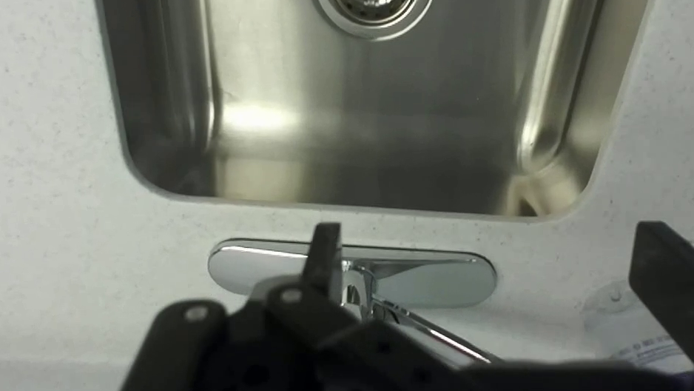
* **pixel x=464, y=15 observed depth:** 52.4 centimetres.
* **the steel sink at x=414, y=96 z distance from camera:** 56.9 centimetres.
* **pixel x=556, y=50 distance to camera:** 51.3 centimetres.
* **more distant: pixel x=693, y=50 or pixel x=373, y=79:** Pixel x=373, y=79.
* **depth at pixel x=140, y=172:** 46.3 centimetres.
